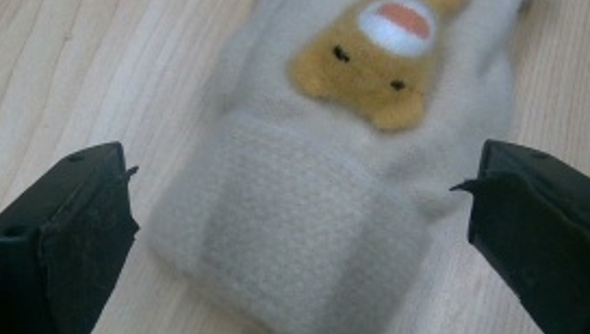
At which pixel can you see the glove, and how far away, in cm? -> x=343, y=148, 14 centimeters
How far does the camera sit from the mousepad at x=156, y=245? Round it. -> Can't see any mousepad.
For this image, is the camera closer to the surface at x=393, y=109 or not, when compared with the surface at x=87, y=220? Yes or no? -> No.
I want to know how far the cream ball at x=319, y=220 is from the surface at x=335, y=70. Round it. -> Not visible.
